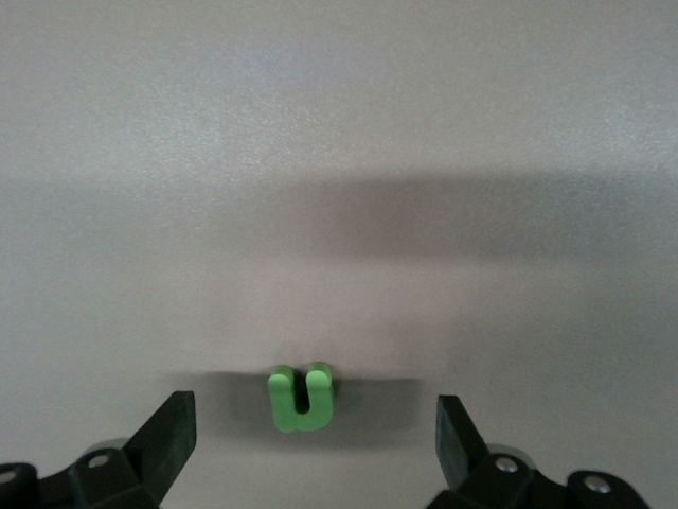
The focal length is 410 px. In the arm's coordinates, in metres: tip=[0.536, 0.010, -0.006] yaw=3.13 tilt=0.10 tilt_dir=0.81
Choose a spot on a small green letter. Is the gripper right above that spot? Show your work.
Small green letter: at (319, 401)
Going straight down, the gripper lands at: (316, 414)
Gap right in the image ~ 0.003 m
Gap up in the image ~ 0.009 m
Image right, in the arm's axes = (cos(yaw), sin(yaw)) = (cos(3.13), sin(3.13)) = (-1.000, 0.012)
Image up, in the arm's axes = (-sin(yaw), cos(yaw)) = (-0.012, -1.000)
Move = gap right * image right + gap up * image up = 0.003 * (-1.000, 0.012) + 0.009 * (-0.012, -1.000) = (-0.003, -0.009) m
New position = tip + move = (0.536, 0.010) + (-0.003, -0.009) = (0.533, 0.001) m
Distance to move = sqrt((-0.003)**2 + (-0.009)**2) = 0.009 m
Lined up (within 0.02 m)? 0.009 < 0.02, so yes
